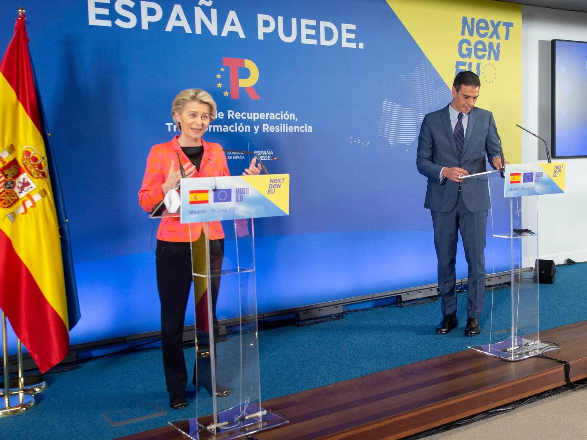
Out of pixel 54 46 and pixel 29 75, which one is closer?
pixel 29 75

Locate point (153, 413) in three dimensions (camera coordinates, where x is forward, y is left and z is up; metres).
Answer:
(3.09, 0.73, -1.01)

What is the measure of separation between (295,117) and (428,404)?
270cm

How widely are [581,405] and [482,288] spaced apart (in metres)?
1.27

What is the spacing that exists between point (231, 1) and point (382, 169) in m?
1.90

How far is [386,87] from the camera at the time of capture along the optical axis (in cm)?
521

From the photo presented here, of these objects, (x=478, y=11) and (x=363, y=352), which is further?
(x=478, y=11)

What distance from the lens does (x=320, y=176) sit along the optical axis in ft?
16.2

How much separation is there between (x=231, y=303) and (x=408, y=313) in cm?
281

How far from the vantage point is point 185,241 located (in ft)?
9.56

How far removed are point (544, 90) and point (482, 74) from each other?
3.34 ft

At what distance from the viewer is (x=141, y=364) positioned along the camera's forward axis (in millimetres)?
3917

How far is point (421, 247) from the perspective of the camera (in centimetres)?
547

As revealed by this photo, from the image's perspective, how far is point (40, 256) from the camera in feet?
10.8

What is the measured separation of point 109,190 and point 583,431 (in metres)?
3.21

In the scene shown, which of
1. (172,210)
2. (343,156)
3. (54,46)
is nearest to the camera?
(172,210)

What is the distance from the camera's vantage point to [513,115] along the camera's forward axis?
593 centimetres

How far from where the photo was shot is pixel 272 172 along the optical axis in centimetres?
453

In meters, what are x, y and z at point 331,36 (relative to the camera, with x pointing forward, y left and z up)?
(4.91, -0.32, 1.53)

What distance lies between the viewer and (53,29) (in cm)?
388

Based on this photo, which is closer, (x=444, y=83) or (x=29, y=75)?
(x=29, y=75)

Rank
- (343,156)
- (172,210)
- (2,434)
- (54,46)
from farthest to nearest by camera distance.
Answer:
(343,156) > (54,46) > (2,434) > (172,210)

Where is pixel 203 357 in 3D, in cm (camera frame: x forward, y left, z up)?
(254, 38, -59)
